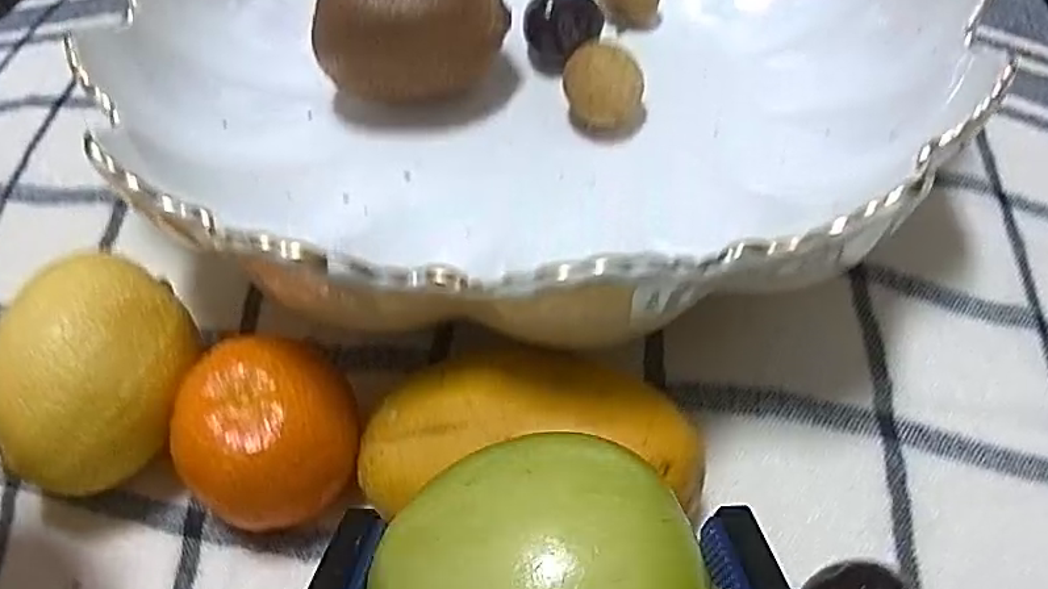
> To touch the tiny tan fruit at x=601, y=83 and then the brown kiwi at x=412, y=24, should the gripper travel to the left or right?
left
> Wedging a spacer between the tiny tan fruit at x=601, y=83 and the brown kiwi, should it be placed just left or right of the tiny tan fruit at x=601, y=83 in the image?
left
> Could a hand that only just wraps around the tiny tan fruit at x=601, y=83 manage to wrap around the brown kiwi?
no
